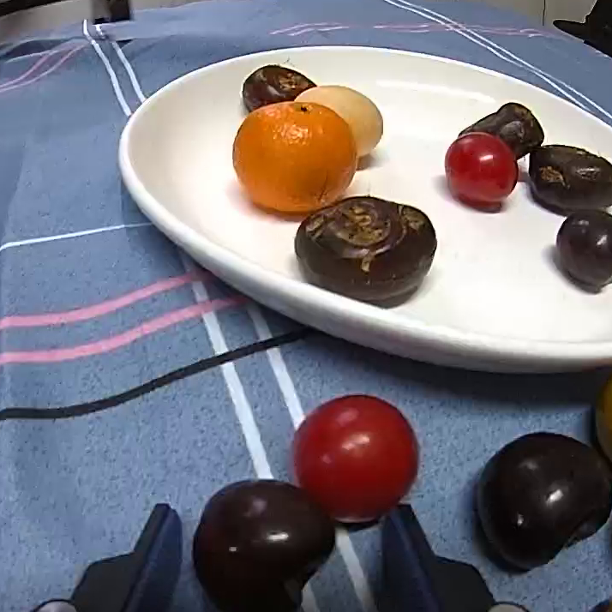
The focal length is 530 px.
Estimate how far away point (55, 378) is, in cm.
14.0
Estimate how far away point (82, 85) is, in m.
0.31
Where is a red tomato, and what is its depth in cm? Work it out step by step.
Pixel: (354, 450)
Endpoints: (312, 411), (400, 499)
Size in the image = sqrt((400 - 312)^2 + (499 - 411)^2) = 124 px
Real size: about 2.8 cm
Distance = focal length * real size / size in the image = 530 * 2.8 / 124 = 12.0 cm
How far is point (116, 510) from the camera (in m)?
0.12
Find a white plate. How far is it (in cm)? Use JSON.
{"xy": [492, 307], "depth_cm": 16.6}
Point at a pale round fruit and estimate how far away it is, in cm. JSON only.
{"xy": [354, 105], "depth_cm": 20.3}
